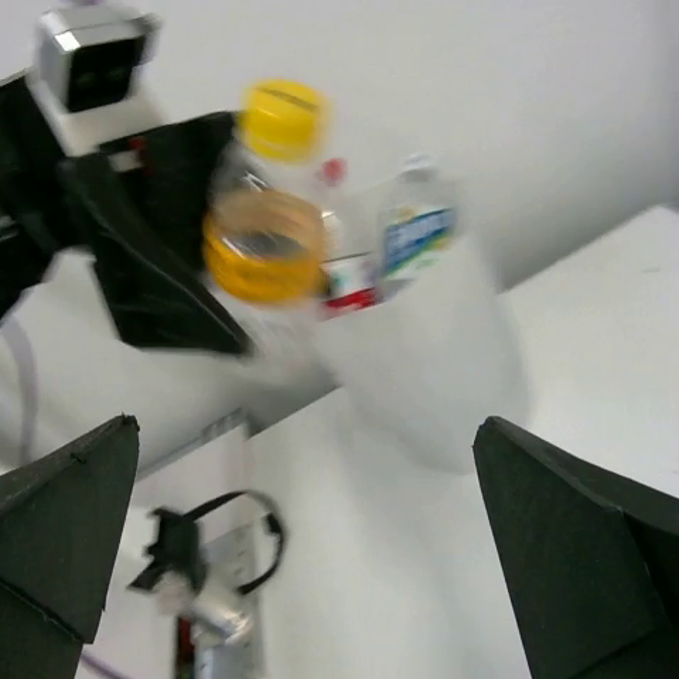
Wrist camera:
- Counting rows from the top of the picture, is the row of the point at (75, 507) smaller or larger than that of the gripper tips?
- larger
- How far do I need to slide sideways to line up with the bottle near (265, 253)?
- left 1.9 cm
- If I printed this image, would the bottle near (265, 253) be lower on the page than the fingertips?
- no
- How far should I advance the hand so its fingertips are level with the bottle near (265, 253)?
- 10.6 cm
